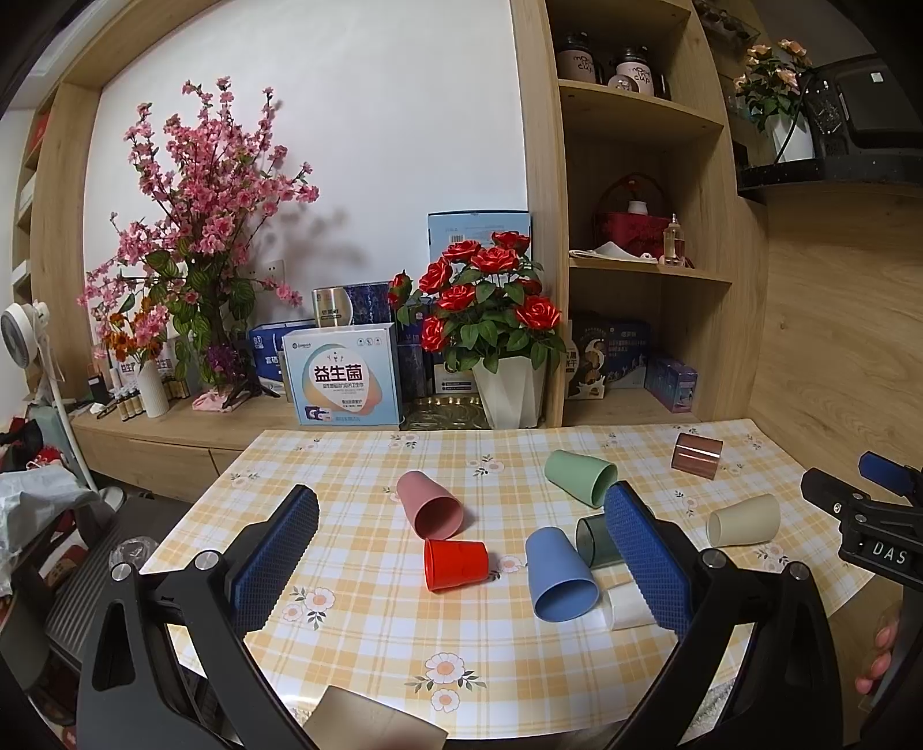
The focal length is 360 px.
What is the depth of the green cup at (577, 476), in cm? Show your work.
Physical span ≈ 6.5 cm
Edge pixels: (568, 493), (590, 455)
Span in the image = √((590 - 568)² + (493 - 455)²) = 44 px
Distance = focal length · physical span / span in the image = 360 · 6.5 / 44 = 53.2 cm
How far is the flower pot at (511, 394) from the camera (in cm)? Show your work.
Physical span ≈ 13.6 cm
Edge pixels: (479, 395), (543, 390)
Span in the image = √((543 - 479)² + (395 - 390)²) = 64 px
Distance = focal length · physical span / span in the image = 360 · 13.6 / 64 = 76.5 cm
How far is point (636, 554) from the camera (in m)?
0.085
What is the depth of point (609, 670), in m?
0.242
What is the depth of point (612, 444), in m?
0.664
